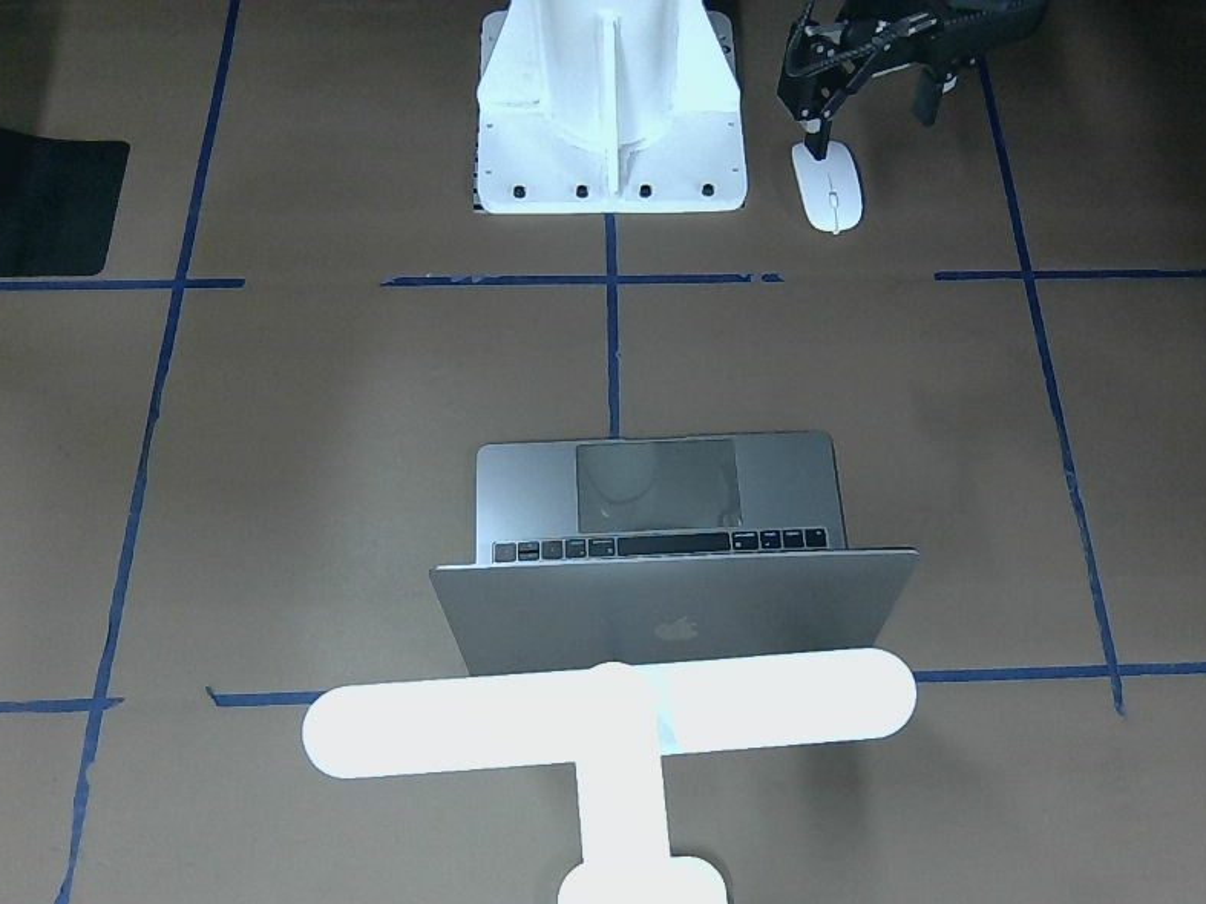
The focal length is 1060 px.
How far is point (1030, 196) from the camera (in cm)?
106.3
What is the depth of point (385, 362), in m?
0.951
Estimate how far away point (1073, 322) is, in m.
1.007
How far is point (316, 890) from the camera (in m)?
0.766
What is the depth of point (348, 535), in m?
0.884
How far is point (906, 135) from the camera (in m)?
1.085
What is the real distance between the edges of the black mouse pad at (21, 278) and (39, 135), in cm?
16.3
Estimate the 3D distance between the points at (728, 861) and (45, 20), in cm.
109.8
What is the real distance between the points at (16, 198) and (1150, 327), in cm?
108.4
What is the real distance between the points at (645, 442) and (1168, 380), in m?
0.487
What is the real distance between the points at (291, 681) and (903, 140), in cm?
78.8
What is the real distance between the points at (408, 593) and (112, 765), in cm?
25.0
